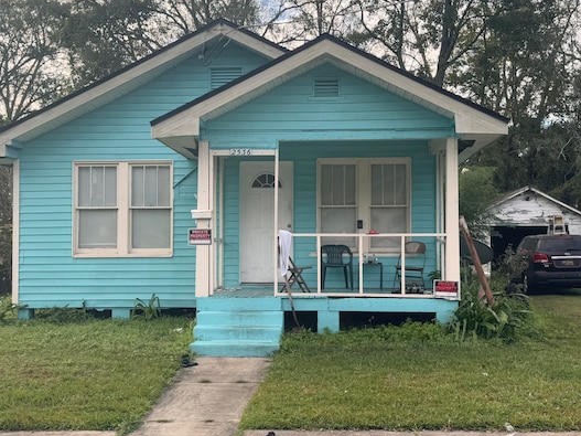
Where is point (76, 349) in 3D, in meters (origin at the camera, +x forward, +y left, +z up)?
(8.26, 2.99, -1.84)

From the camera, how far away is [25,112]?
113ft

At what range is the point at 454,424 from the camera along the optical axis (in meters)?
5.12

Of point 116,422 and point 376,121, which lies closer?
point 116,422

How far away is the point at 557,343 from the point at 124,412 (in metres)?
5.89

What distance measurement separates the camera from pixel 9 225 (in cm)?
1639

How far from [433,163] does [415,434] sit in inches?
254

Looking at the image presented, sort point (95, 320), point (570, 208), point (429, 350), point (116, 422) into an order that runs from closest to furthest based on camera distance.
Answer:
point (116, 422)
point (429, 350)
point (95, 320)
point (570, 208)

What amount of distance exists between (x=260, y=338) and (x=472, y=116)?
14.2 ft

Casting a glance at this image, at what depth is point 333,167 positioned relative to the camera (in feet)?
35.4

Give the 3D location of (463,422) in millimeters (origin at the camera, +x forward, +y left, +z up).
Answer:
(5143, -1498, -1766)

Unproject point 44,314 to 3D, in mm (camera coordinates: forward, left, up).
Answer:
(10748, 4478, -1747)

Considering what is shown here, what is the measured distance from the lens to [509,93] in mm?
30812

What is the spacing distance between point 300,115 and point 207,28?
10.2 feet

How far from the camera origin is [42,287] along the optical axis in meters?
10.9

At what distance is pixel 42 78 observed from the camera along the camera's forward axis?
34.6 meters

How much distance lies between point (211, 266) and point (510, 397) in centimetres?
488

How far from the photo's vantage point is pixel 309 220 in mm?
10756

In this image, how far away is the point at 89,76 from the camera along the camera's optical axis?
82.8ft

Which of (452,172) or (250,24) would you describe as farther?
(250,24)

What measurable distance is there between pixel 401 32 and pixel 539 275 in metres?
14.3

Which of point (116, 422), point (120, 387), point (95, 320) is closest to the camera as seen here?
point (116, 422)

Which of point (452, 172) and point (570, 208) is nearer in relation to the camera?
point (452, 172)
